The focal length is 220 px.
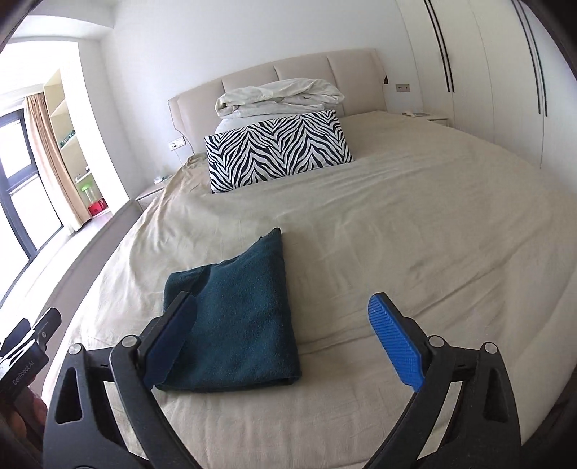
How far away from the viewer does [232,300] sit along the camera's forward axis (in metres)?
0.343

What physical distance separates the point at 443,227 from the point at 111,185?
2377 millimetres

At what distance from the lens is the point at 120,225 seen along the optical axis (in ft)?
4.913

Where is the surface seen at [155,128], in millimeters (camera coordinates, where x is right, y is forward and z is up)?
(-1202, 1739, 988)

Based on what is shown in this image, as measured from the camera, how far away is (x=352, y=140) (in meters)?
0.992

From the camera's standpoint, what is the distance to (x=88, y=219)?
69.39 inches

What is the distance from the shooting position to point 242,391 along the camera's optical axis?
0.246 meters

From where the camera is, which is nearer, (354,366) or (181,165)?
(354,366)

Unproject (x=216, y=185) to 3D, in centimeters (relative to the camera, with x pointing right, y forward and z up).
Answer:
(-27.1, 89.7, 19.3)

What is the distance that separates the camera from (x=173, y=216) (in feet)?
2.680

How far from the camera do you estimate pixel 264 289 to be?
340 mm

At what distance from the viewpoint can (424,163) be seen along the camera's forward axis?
62.0cm

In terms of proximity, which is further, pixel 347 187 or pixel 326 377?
pixel 347 187

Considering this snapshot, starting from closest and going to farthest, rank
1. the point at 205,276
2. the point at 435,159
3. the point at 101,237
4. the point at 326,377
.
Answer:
the point at 326,377, the point at 205,276, the point at 435,159, the point at 101,237

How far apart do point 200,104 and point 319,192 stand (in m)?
1.515

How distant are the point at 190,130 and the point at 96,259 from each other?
1.268m

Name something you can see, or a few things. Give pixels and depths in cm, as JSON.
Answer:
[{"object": "folded dark teal garment", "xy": [238, 321], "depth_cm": 30.9}, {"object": "beige bedsheet", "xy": [415, 224], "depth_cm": 41.9}]

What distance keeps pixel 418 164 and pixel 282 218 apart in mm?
493
